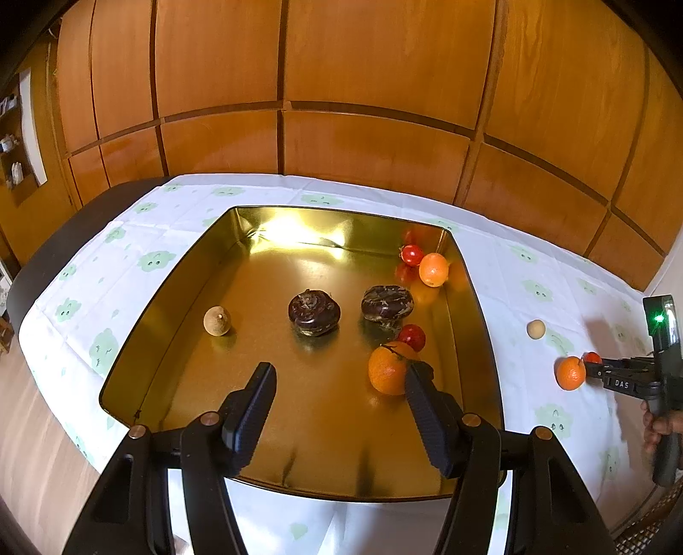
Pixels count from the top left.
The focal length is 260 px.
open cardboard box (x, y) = Not in frame
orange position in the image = <388, 369>
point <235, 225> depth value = 12.3 inches
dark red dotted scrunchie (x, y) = Not in the image
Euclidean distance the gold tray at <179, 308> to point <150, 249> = 7.1 inches
